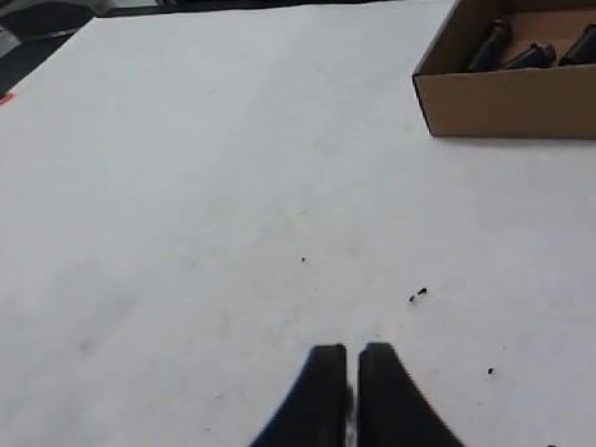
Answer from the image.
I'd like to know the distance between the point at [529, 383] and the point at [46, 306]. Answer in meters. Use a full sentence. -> In the real scene, the point at [529, 383] and the point at [46, 306] are separated by 0.321 m, point to point.
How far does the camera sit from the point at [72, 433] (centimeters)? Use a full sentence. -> The range from the camera to the point at [72, 433] is 35.7 cm.
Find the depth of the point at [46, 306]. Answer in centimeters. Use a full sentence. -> The point at [46, 306] lies at roughly 44.6 cm from the camera.
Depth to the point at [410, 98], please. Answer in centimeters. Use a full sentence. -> From the lens, the point at [410, 98] is about 46.1 cm away.
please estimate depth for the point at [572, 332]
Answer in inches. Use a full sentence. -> The range from the camera to the point at [572, 332] is 11.2 in.
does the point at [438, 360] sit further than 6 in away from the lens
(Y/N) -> Y
